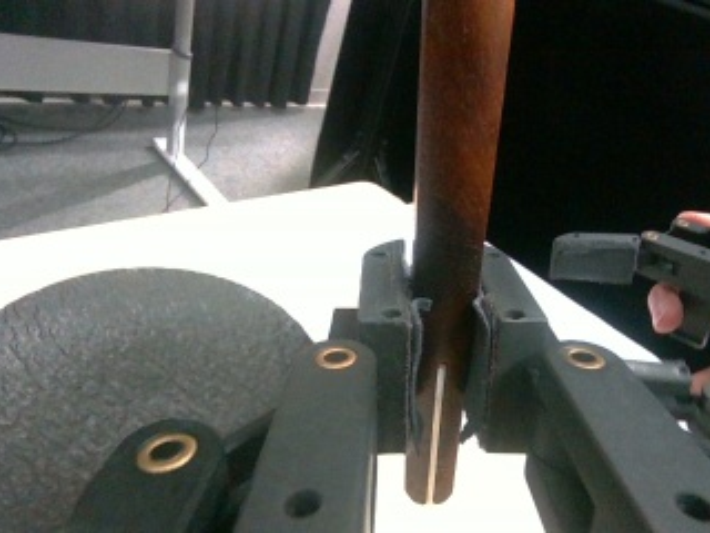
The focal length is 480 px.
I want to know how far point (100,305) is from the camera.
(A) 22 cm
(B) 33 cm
B
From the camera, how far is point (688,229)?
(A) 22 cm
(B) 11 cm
A
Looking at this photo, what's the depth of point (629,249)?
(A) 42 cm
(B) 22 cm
B
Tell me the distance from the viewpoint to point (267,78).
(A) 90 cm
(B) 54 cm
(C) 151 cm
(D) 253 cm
D
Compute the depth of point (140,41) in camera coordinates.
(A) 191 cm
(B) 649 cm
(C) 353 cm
A
